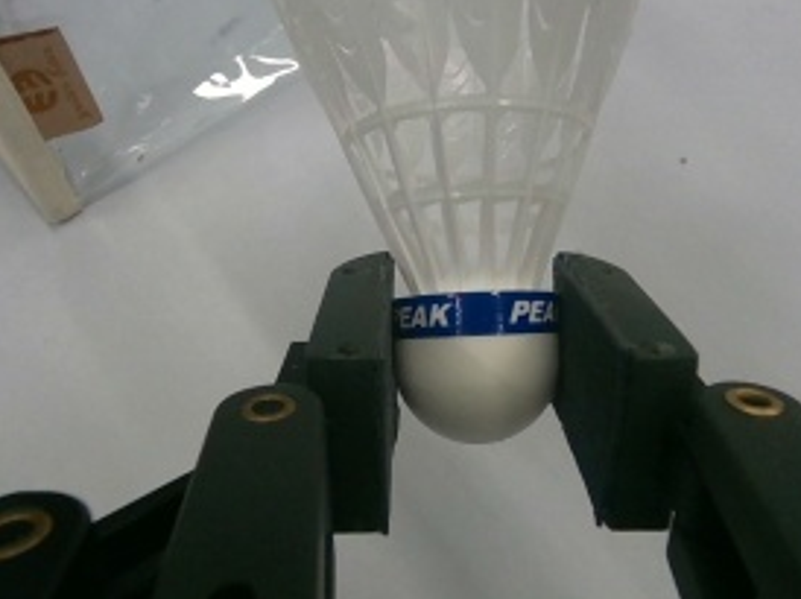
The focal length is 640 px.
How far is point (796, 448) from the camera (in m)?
0.065
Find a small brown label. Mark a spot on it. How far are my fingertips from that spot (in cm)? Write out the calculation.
Where the fingertips would meet: pixel (478, 358), depth ≈ 11.2 cm
Small brown label: pixel (36, 56), depth ≈ 16.6 cm
Forward = object depth - fingertip depth = 16.6 - 11.2 = 5.4 cm
Right of the fingertips ≈ -11.2 cm
Down from the fingertips ≈ -7.6 cm
Distance = √(forward² + right² + down²) = √(5.4² + (-11.2)² + (-7.6)²) = 14.6 cm
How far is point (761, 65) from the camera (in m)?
0.217
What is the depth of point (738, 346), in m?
0.177
